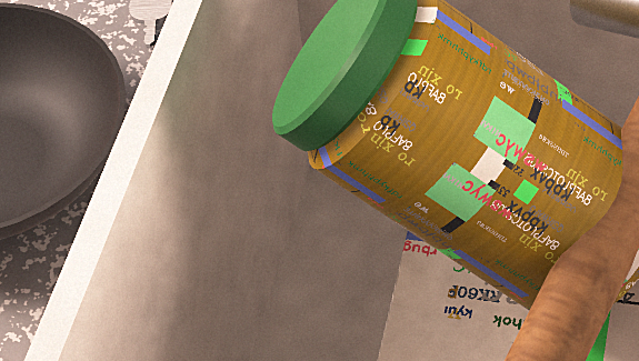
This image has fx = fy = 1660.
Prompt: how far the surface at x=366, y=56 from the key near x=150, y=11
Report lengths in cm. Just the number.
Response: 40.0

Prompt: I'd like the distance from the camera to the jar near x=455, y=136. Report lengths in cm. Just the number.
Response: 56.2

Prompt: The key near x=150, y=11 — depth (cm)? Just the number.
Response: 93.5

Prompt: Tell me if the surface at x=98, y=103 is nearer to the camera than 50 cm. True or false?
Response: false

Prompt: I need to know: is the surface at x=458, y=333 nearer the camera than the surface at x=366, y=56 is? True or false?
Response: false

Prompt: For the surface at x=91, y=341 and the surface at x=125, y=50, whose distance to the camera is larger?
Response: surface at x=125, y=50

Prompt: Who's closer to the camera, the surface at x=155, y=203 or the surface at x=328, y=316?
Response: surface at x=155, y=203

